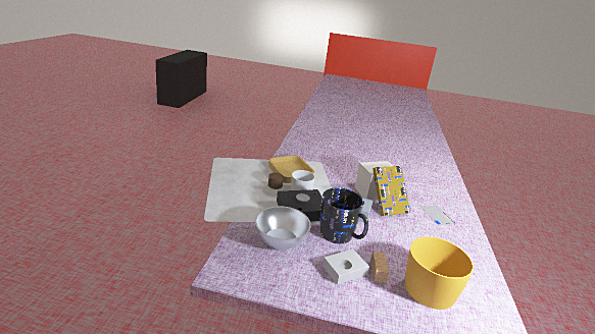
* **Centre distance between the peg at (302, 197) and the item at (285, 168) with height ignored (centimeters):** 20
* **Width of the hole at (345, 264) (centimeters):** 3
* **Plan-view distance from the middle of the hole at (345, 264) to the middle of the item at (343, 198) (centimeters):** 13
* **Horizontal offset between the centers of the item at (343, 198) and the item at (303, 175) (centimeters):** 20
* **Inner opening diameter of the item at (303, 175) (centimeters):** 6
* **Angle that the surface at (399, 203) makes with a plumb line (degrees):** 41
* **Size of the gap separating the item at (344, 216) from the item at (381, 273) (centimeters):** 4
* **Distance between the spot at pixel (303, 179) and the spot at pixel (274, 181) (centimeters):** 9
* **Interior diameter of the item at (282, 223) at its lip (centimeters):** 12
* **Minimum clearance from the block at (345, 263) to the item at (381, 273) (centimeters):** 1
